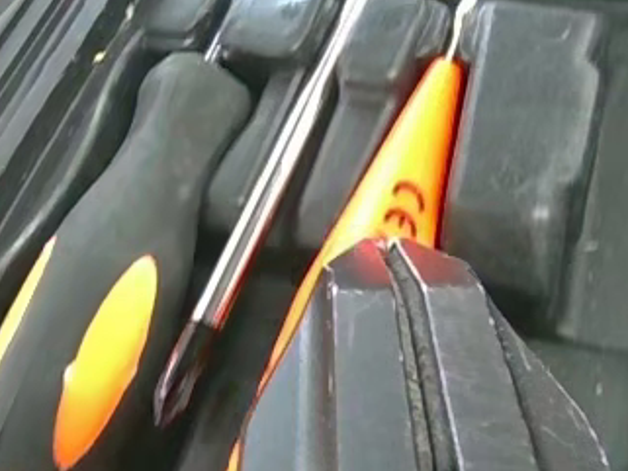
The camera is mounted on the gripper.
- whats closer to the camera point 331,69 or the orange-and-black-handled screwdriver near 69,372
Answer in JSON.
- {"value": "orange-and-black-handled screwdriver near 69,372"}
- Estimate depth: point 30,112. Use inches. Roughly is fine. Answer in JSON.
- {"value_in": 5}
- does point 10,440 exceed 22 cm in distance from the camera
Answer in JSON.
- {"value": false}
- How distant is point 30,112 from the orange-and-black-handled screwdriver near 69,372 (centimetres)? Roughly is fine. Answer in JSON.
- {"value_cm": 5}
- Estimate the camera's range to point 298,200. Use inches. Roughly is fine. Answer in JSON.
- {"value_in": 5}
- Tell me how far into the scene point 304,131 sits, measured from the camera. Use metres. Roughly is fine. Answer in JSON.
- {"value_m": 0.13}
